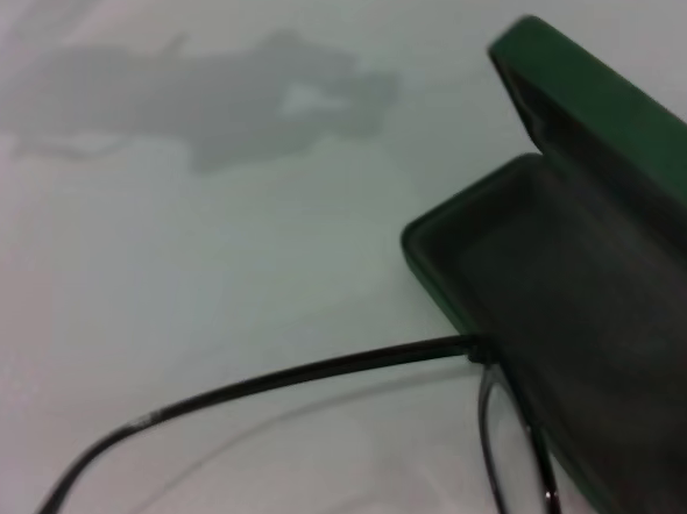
Input: Is the surface at (427, 442) nearer than 14 centimetres to the camera or not?
Output: Nope
Input: Tell me whether the surface at (679, 86) is closer to the camera than the surface at (417, 434).
Output: Nope
Input: In terms of depth, which comes first from the camera: the surface at (444, 98) or the surface at (255, 423)?
Output: The surface at (255, 423)
Input: Give the depth of the surface at (253, 413) relative to the camera. Roughly is fine.
Output: 24 centimetres
Input: What distance separates the surface at (417, 434) from the surface at (253, 413)? Roughly is fine.
Output: 6 centimetres
Input: How far into the scene is the surface at (460, 148), counting from the camera? Roughly is fine.
Output: 27 centimetres
